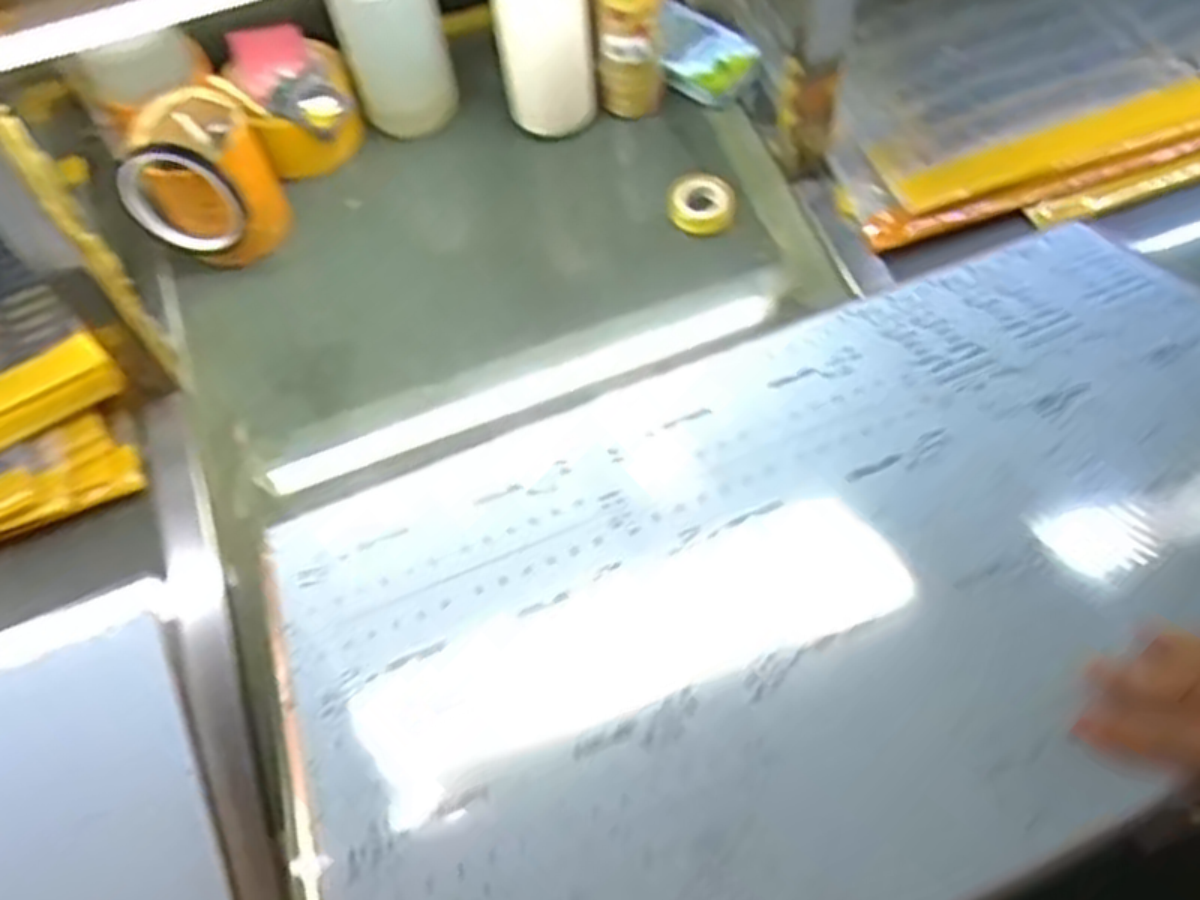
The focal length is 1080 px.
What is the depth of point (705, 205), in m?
0.831
